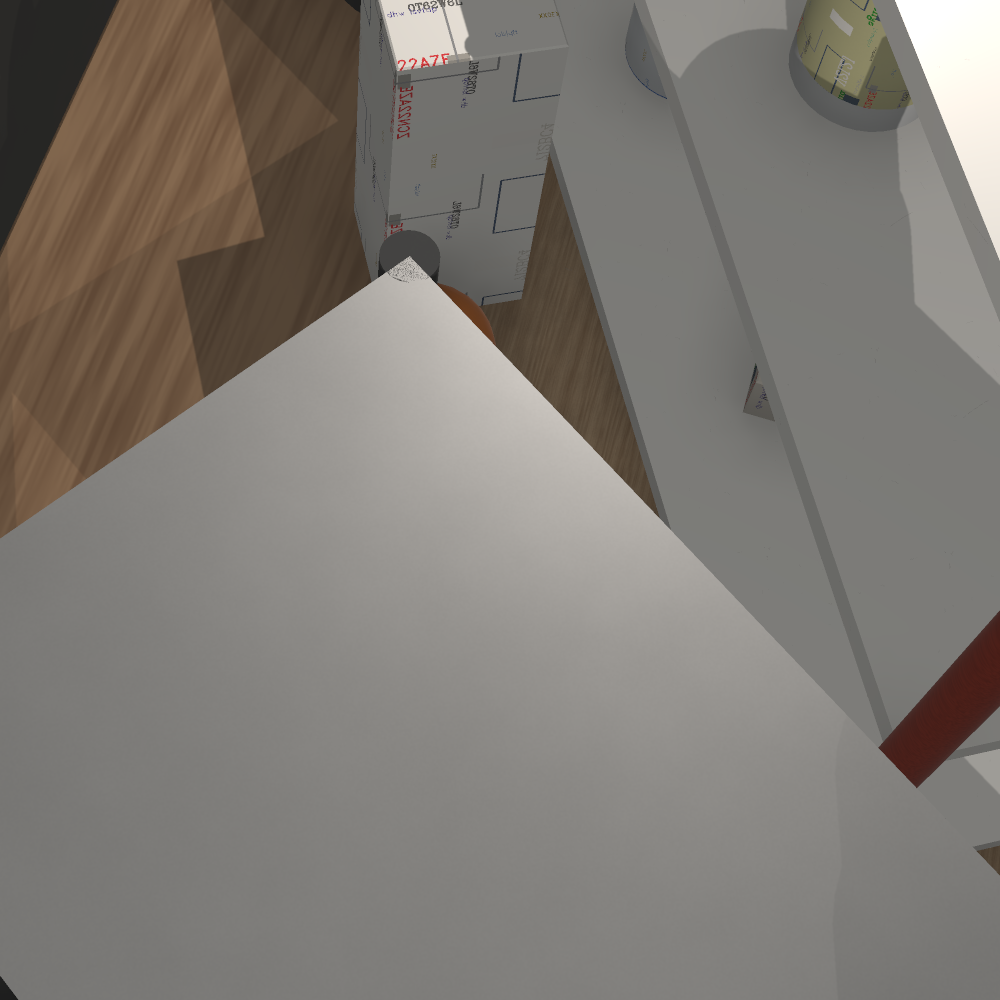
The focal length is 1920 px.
Compute the norm of the vector from pixel column 480, row 381 to the box located at column 457, row 132. Approx. 33.1 cm.
what depth is the box located at column 457, row 132 at Approx. 81.6 cm.
Looking at this photo, is pixel column 904, row 768 farther from the camera than pixel column 521, row 346? Write 1 for yes and 0 for no. 0
Nearer to camera: pixel column 656, row 167, or pixel column 182, row 958? Pixel column 182, row 958.
Which of pixel column 480, row 381 or pixel column 28, row 507 is the shorter distance from the camera? Pixel column 480, row 381.
camera to pixel column 103, row 963 distance pls Approx. 43.8 cm.
Please compute the straight-line distance between pixel column 103, row 963 and pixel column 521, row 346. Approx. 55.3 cm.
